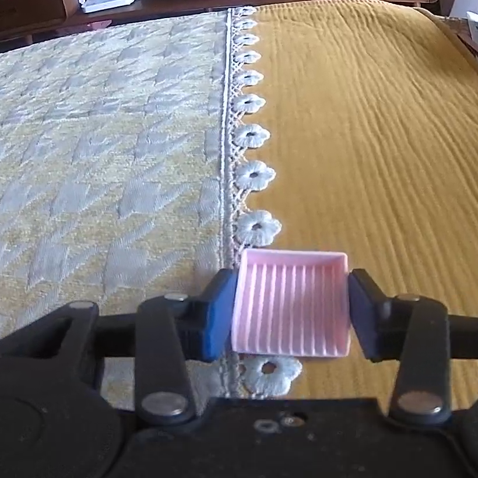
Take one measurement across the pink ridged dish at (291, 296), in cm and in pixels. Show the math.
Real size ≈ 3.6 cm
Edges: (289, 355), (295, 251)
Size in pixels = sqrt((295 - 289)^2 + (355 - 251)^2) = 104 px
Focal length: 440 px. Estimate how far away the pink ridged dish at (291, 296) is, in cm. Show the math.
Distance = focal length * real size / size in pixels = 440 * 3.6 / 104 = 15.2 cm
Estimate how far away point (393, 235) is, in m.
0.19
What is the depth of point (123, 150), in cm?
24.6
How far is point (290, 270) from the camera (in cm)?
14.8
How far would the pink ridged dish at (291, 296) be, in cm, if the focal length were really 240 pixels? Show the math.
Distance = focal length * real size / size in pixels = 240 * 3.6 / 104 = 8.3 cm
